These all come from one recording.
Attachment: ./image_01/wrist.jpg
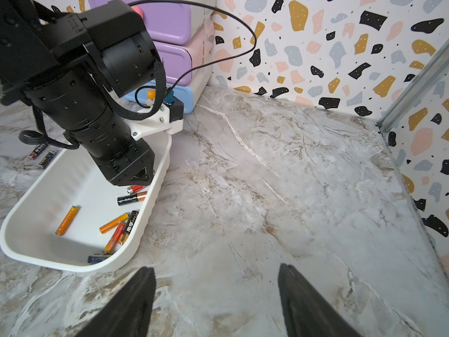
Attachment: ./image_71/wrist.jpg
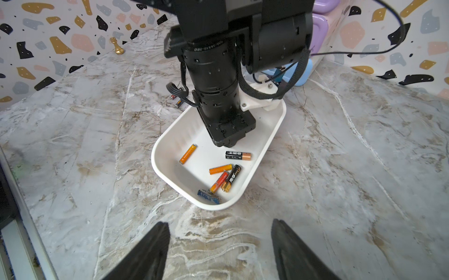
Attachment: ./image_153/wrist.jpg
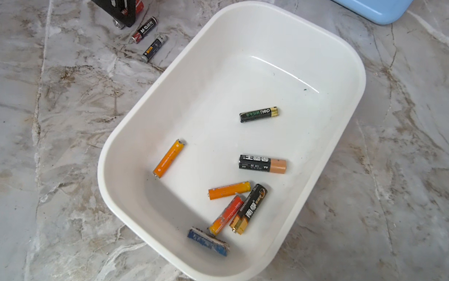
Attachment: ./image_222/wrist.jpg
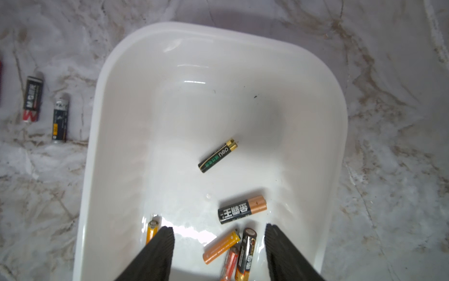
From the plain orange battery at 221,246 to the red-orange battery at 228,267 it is 22 millimetres.
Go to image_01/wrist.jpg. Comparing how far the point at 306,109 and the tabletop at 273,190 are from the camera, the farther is the point at 306,109.
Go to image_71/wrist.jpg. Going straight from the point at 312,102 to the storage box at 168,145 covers 344 millimetres.
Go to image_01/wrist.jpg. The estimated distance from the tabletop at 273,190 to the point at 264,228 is 79 millimetres.
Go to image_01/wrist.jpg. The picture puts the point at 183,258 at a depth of 286 millimetres.
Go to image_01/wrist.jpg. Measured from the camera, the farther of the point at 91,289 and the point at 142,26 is the point at 91,289.
